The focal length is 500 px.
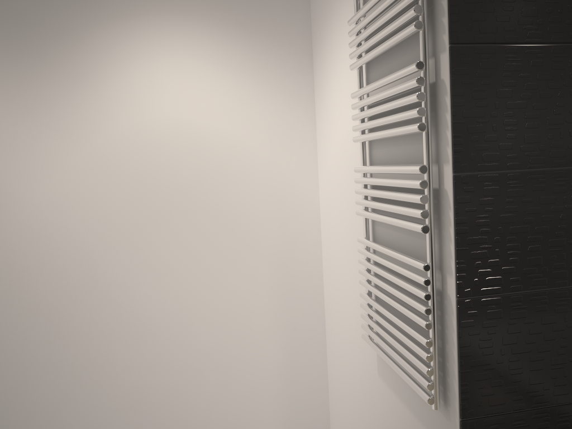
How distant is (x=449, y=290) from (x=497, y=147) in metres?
0.34

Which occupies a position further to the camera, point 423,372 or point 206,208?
point 206,208

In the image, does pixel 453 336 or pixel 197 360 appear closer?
pixel 453 336

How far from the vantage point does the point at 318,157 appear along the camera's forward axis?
2244 mm

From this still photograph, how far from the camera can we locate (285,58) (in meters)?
2.20

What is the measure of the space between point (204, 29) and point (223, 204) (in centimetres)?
76

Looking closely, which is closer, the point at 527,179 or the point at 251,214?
the point at 527,179

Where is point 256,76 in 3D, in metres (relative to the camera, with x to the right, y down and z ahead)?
(-0.13, -0.54, 2.18)

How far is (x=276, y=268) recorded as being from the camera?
88.4 inches

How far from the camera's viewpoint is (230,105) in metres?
2.17

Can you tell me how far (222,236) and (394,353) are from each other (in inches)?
41.0

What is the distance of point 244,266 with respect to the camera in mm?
2218

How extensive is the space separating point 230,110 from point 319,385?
1.33 m

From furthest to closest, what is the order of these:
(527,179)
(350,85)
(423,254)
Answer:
(350,85) > (423,254) > (527,179)

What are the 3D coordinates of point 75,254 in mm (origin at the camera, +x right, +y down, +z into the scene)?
(-885, 239, 2082)

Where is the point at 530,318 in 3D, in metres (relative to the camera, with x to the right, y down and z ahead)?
(0.56, 0.28, 1.14)

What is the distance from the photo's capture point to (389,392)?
1.55 meters

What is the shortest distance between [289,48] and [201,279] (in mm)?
1093

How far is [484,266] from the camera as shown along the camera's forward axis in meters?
1.11

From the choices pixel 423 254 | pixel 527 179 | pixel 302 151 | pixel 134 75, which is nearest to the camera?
pixel 527 179

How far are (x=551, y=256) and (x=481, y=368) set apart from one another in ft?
1.00

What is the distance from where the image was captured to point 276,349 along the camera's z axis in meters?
2.27

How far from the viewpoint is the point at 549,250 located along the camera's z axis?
3.74 ft
